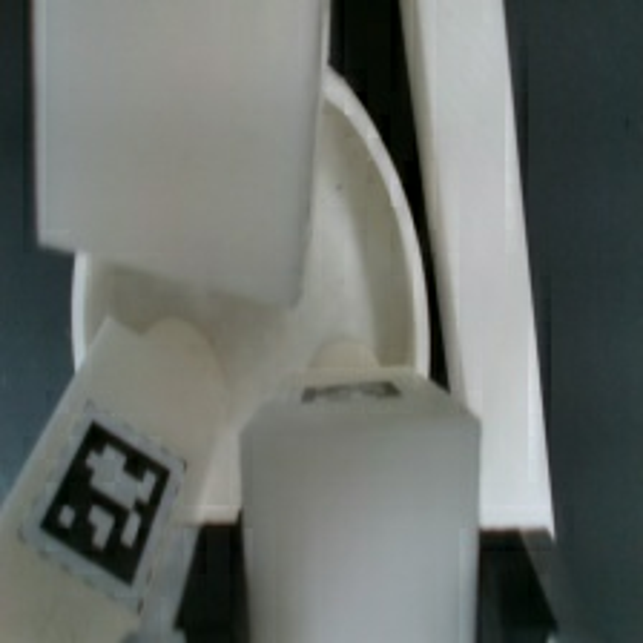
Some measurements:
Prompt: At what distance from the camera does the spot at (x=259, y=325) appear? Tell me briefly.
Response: The spot at (x=259, y=325) appears at a camera distance of 14.7 centimetres.

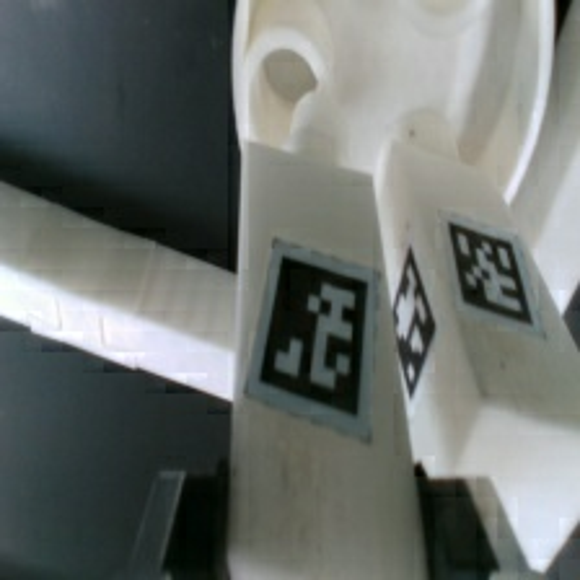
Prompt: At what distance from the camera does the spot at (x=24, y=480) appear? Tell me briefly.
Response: The spot at (x=24, y=480) appears at a camera distance of 30.3 centimetres.

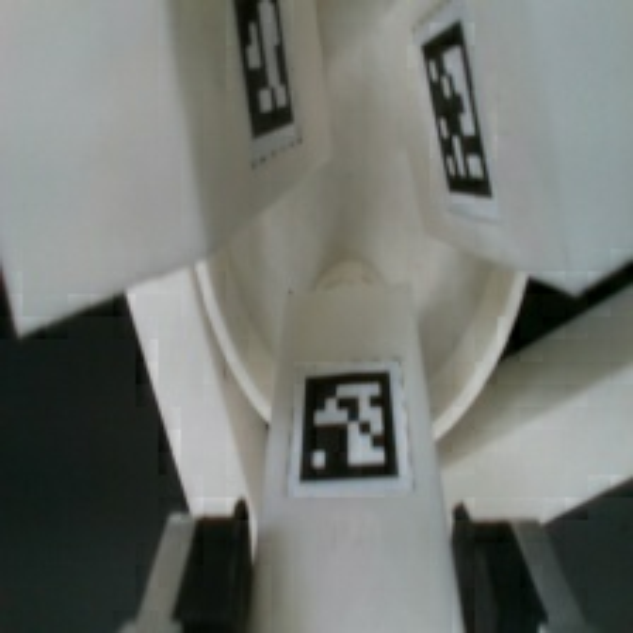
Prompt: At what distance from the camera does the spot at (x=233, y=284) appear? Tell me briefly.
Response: The spot at (x=233, y=284) appears at a camera distance of 14.8 centimetres.

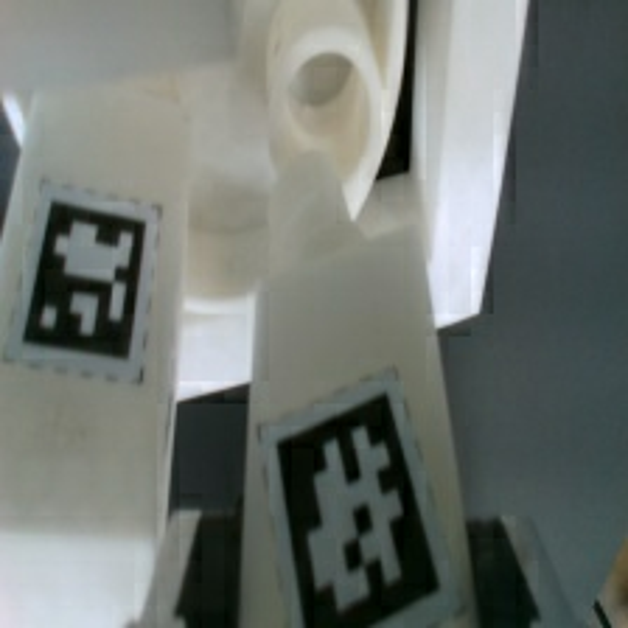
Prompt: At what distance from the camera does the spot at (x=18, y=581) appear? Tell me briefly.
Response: The spot at (x=18, y=581) appears at a camera distance of 8.7 centimetres.

